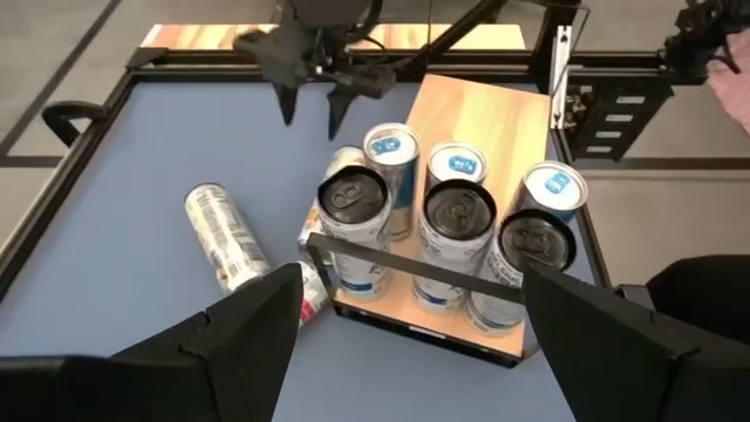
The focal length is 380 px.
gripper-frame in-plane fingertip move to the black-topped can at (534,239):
Right by 0.10 m; down by 0.06 m
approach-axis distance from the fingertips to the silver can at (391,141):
0.26 m
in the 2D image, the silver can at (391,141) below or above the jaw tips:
Above
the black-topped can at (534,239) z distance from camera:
0.27 m
